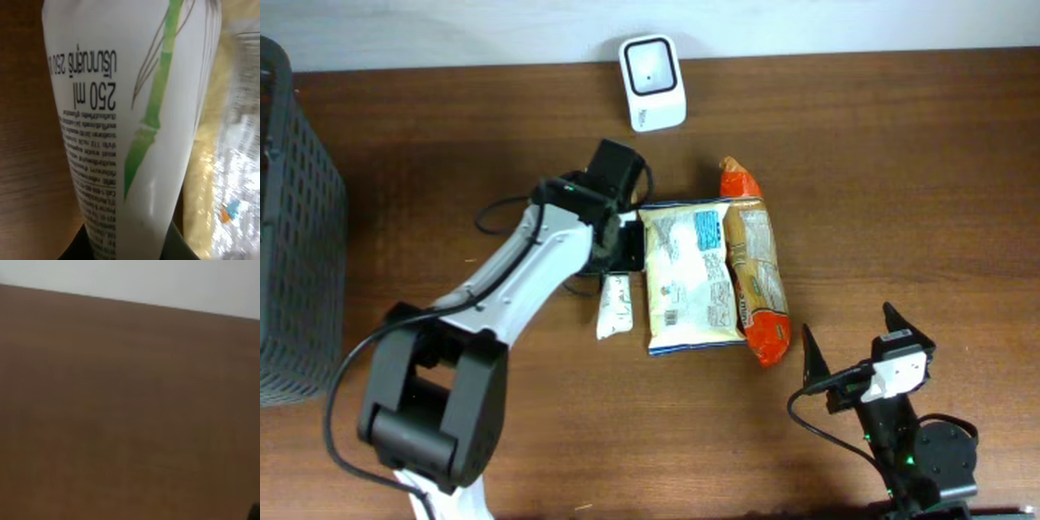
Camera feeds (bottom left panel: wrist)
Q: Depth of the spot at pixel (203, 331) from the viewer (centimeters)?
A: 60.7 centimeters
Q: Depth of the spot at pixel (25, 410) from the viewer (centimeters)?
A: 41.4 centimeters
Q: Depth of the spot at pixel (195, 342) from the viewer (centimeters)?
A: 58.0 centimeters
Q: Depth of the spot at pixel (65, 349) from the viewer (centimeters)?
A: 50.9 centimeters
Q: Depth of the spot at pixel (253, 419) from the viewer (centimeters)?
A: 47.3 centimeters
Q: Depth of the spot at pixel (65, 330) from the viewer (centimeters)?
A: 54.5 centimeters
